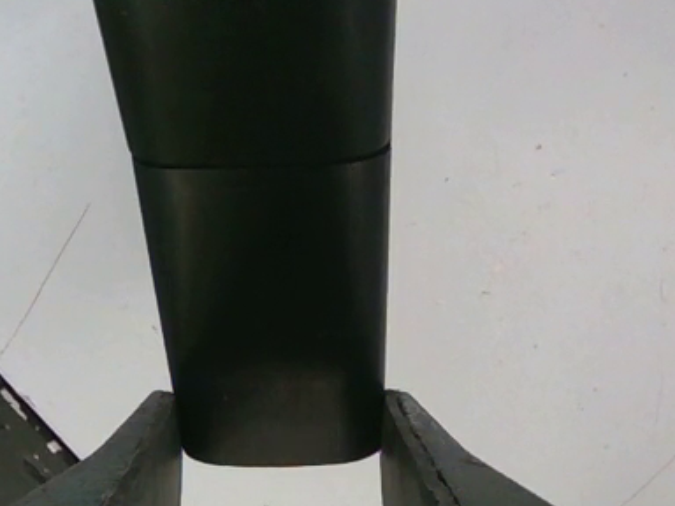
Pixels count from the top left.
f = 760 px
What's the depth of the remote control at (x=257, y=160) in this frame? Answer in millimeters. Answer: Close to 113mm.
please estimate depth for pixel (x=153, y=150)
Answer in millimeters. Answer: That's 112mm.
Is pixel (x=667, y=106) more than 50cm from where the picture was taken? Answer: no
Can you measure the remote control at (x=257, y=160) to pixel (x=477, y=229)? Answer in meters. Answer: Estimated: 0.233m.
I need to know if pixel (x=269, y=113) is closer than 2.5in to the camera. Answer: no
